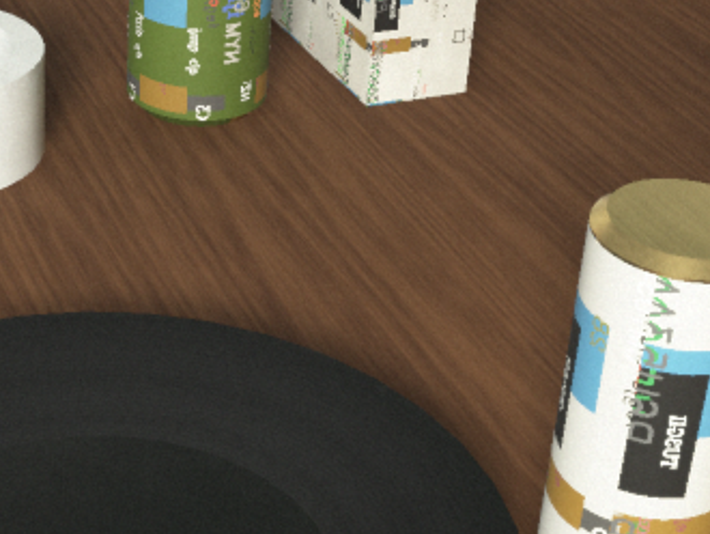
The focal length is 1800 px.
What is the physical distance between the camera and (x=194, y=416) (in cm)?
61.5

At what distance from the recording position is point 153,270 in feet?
2.33

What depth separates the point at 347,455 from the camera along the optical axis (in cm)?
59.8

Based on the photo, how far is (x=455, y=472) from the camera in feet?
1.92

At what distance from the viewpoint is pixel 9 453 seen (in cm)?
59.4

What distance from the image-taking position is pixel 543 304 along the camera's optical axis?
2.333 feet

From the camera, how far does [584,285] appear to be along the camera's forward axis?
0.51m

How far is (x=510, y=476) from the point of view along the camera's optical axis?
614 mm

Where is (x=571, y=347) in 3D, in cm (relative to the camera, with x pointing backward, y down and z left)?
(-51.8, 2.3, -6.1)

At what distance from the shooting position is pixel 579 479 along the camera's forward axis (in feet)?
1.72
